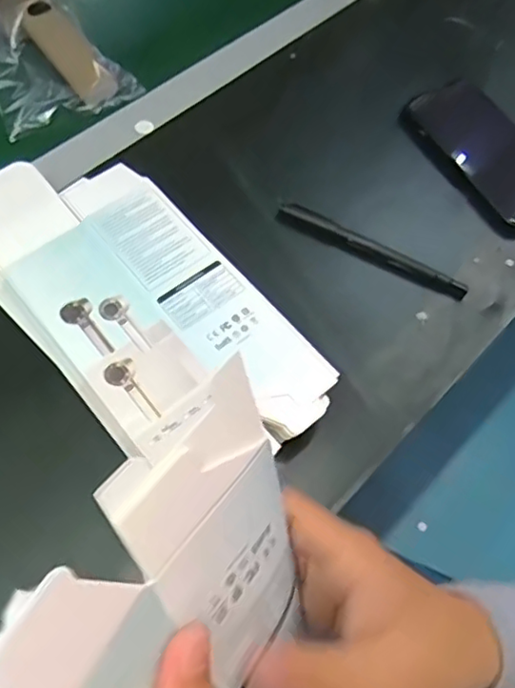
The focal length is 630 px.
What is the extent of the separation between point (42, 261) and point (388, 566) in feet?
0.914

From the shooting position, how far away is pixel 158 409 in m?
0.364

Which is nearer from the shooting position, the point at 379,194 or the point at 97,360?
the point at 97,360

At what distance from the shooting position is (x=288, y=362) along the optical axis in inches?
15.15

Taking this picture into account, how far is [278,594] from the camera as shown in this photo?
24.5cm

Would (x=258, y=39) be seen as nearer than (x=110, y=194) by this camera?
No

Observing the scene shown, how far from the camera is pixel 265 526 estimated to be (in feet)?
0.721

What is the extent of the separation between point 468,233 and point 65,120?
0.338m

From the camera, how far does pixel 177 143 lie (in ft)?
1.636

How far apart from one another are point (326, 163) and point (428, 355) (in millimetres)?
188

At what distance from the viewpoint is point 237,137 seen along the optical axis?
0.520 meters

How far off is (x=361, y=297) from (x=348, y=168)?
0.412 feet

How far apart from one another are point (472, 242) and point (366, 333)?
0.111 meters

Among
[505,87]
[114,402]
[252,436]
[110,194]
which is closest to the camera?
[252,436]

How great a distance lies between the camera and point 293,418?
1.215 feet

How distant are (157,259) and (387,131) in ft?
0.836

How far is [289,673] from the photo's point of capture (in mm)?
234

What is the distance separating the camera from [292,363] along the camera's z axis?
385mm

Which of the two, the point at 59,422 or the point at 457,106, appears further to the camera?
the point at 457,106

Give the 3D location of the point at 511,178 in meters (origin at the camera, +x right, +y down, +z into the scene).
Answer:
(0.218, -0.142, 0.534)

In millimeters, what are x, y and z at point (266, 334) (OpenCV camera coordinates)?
(5, -6, 389)

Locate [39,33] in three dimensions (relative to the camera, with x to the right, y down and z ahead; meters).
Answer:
(-0.182, -0.258, 0.513)

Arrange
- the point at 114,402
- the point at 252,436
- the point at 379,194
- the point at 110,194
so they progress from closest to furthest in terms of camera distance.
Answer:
the point at 252,436, the point at 114,402, the point at 110,194, the point at 379,194
